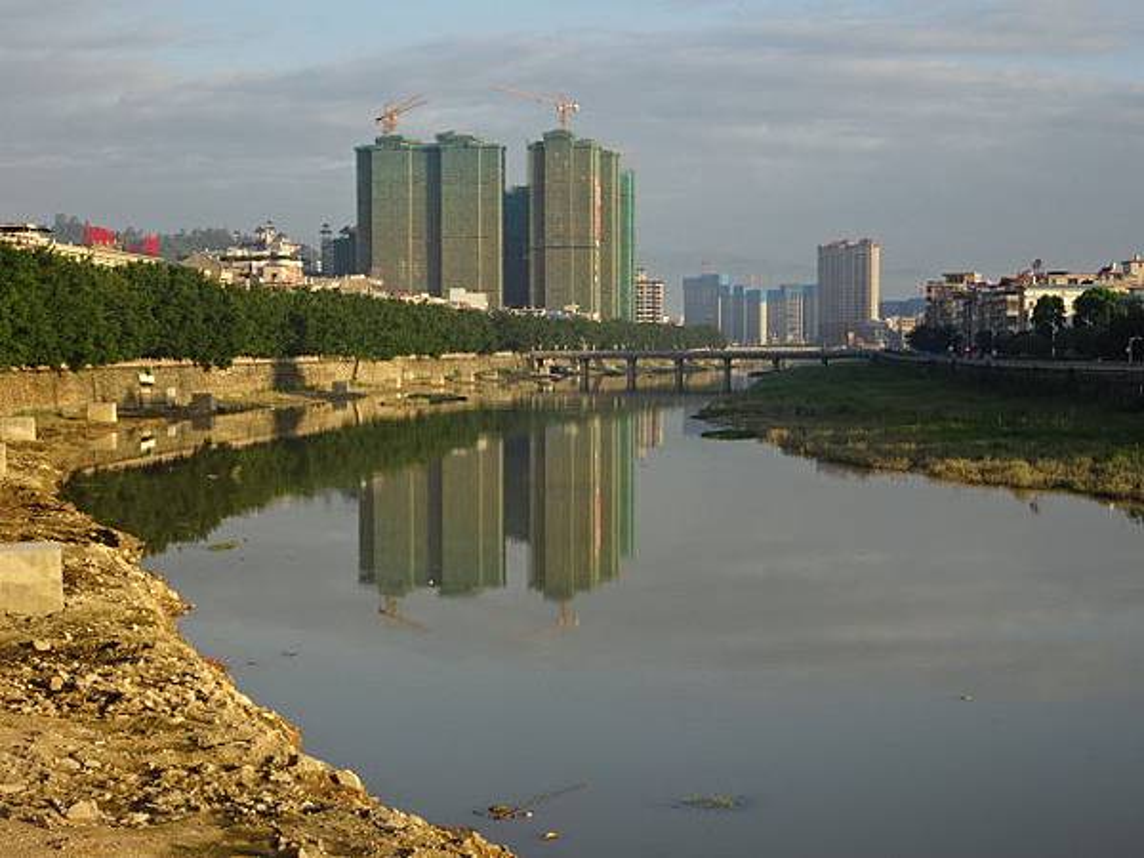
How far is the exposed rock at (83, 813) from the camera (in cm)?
1517.2
